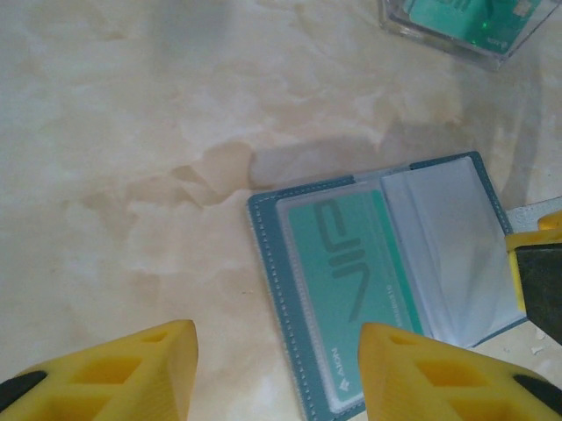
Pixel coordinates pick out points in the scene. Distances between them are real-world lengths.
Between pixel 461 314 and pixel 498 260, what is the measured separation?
0.153 feet

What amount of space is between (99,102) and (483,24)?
23.9 cm

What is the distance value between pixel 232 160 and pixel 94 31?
0.269ft

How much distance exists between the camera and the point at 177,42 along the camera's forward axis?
0.163 meters

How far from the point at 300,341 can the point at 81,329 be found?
8.4 centimetres

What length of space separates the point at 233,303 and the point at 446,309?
0.355 ft

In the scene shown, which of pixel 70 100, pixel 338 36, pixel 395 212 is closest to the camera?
pixel 70 100

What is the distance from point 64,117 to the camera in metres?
0.137

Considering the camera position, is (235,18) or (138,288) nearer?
(138,288)

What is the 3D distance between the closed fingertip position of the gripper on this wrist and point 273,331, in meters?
0.056

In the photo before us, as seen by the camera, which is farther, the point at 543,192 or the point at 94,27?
the point at 543,192

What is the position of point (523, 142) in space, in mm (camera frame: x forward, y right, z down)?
(243, 177, -50)

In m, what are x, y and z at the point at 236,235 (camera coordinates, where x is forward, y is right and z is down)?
(0.152, -0.017, 0.010)

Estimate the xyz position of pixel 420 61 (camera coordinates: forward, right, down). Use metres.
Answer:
(0.222, 0.094, -0.098)

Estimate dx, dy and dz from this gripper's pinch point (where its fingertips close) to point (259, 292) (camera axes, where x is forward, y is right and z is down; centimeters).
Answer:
(5.6, -0.8, 0.0)

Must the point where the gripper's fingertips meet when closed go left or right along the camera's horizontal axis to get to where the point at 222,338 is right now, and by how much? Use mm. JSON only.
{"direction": "left", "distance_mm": 22}

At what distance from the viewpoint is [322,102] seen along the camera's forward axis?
18.6 cm

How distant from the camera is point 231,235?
15.1cm

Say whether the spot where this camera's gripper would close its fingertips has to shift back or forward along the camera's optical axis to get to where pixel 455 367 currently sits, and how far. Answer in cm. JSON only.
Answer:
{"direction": "back", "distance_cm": 2.3}

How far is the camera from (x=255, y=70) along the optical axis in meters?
0.175

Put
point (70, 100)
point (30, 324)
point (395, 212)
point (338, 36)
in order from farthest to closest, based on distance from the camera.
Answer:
point (338, 36) → point (395, 212) → point (70, 100) → point (30, 324)

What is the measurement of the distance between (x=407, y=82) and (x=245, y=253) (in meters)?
0.150

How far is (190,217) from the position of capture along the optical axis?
0.480 feet

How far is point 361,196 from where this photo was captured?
0.170 meters

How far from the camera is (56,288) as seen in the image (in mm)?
123

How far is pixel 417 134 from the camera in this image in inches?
8.12

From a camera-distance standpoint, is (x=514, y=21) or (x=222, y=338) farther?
(x=514, y=21)
